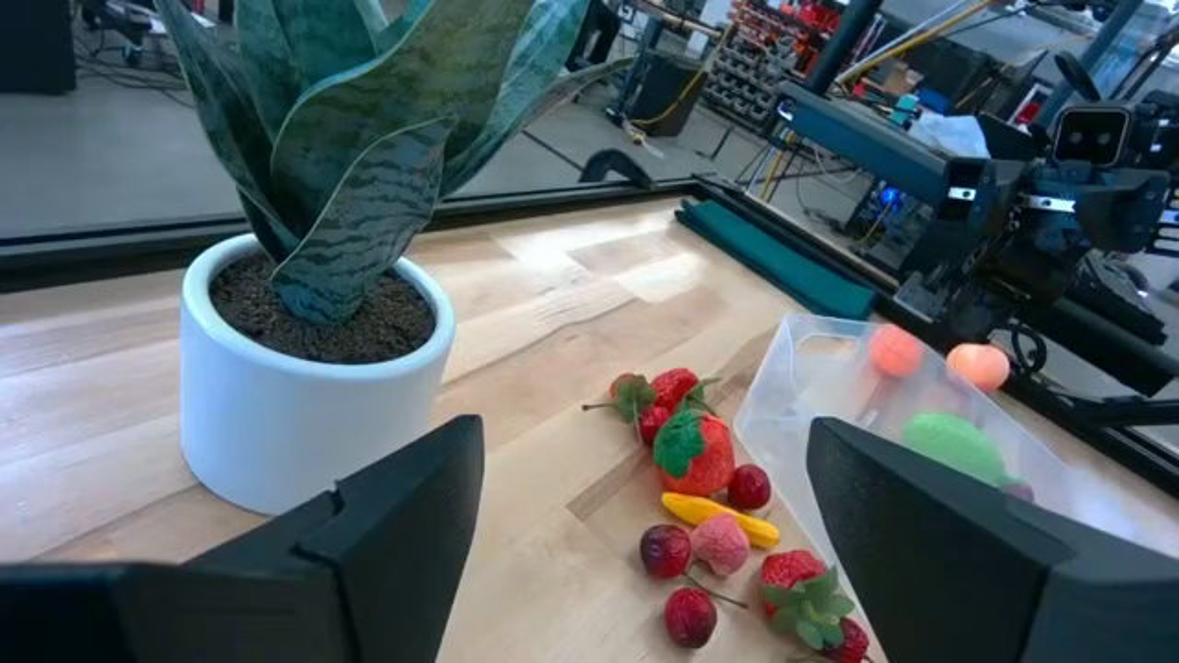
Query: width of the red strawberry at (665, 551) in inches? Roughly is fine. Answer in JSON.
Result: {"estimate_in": 1}
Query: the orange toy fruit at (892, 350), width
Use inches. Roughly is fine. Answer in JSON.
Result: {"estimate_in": 2}
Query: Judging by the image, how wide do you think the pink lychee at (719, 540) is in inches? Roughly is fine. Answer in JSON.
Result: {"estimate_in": 1}
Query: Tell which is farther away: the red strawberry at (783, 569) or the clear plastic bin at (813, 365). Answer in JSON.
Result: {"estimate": "clear plastic bin"}
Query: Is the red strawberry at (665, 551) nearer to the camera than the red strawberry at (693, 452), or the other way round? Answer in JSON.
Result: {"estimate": "red strawberry at (665, 551)"}
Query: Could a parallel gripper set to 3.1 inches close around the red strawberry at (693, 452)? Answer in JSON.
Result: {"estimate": true}
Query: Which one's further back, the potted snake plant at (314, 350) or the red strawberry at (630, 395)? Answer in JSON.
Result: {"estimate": "red strawberry"}
